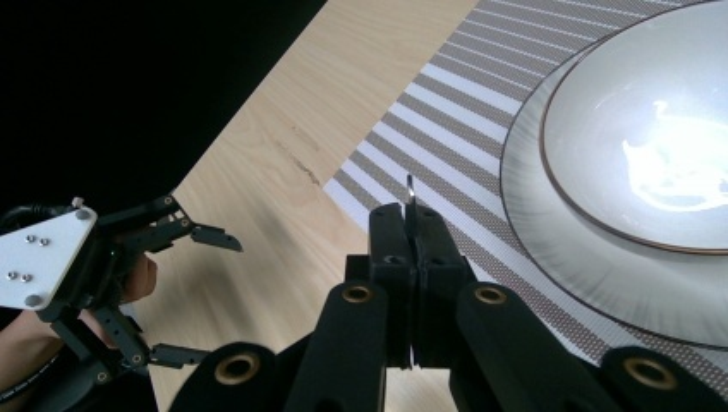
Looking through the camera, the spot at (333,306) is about 67mm away.
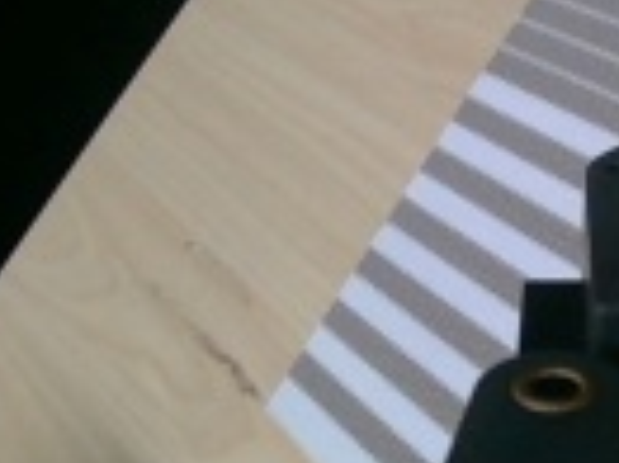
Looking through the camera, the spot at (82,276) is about 519mm away.
